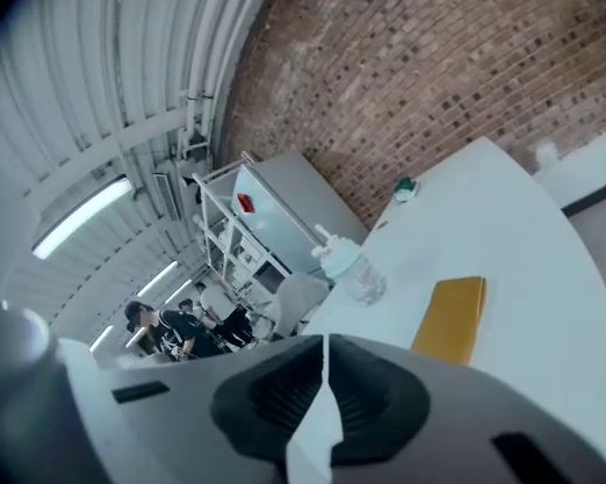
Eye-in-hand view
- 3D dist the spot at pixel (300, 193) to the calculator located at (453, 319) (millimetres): 1179
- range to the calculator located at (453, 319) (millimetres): 158
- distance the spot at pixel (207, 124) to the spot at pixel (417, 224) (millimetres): 2180
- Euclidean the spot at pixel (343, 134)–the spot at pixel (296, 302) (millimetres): 1284
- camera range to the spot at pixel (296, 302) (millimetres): 1225
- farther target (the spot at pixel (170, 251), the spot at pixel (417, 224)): spot at pixel (170, 251)
